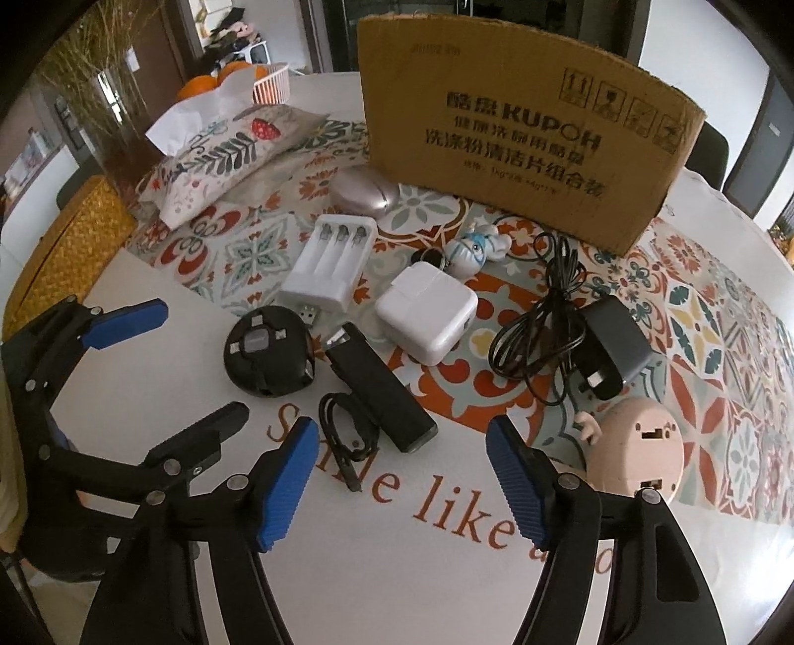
Measure the width of the white charger at pixel (426, 310) from the image. Use a full sentence. To fit around the white charger at pixel (426, 310), the fingers should spread 47 millimetres.
How distant is the cardboard box at pixel (541, 126) from the white charger at pixel (426, 310)? Use a full sentence. Going straight from the white charger at pixel (426, 310) to the cardboard box at pixel (541, 126) covers 142 millimetres.
Give the depth of the white charger at pixel (426, 310) relative to the camera. Use a full sentence. From the lens, the white charger at pixel (426, 310) is about 156 millimetres away.
